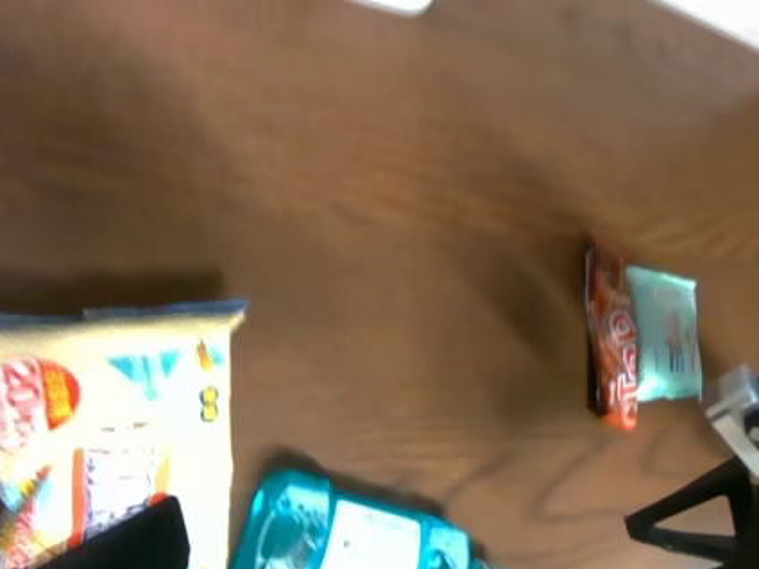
Prompt: From the camera, how far is the packet @ <93, 394>? I need it in millimeters. Digits only.
Response: 257

Prompt: Could a parallel gripper set to 70 mm close around the snack bag @ <611, 324>? True or false?
Response: true

Prompt: How long is the snack bag @ <611, 324>? I need it in millimeters. Digits only.
Response: 160

